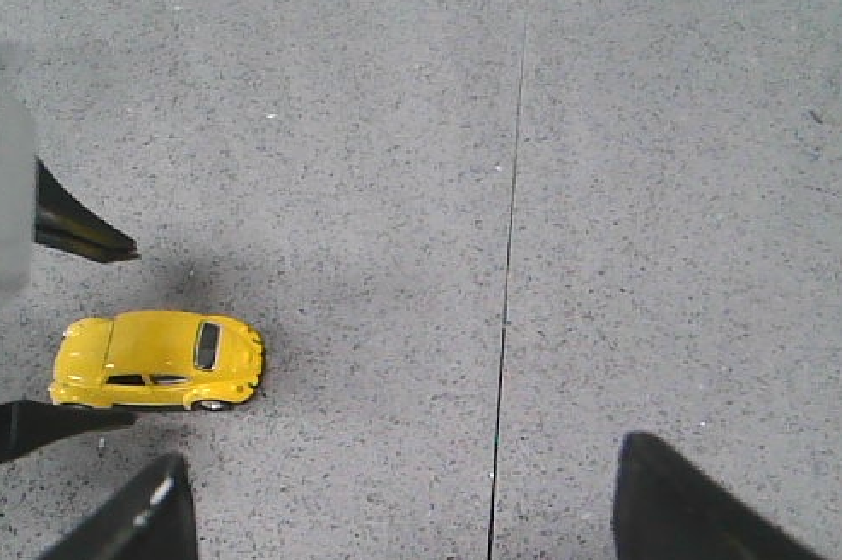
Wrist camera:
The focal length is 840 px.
Q1. gripper pushed 40 cm where it points... still short of the yellow beetle seen at column 137, row 357?
A1. No

Q2. How far left/right must the TCP travel to sit in line with the yellow beetle seen at column 137, row 357 (cm)?
A2. 12.9 cm left

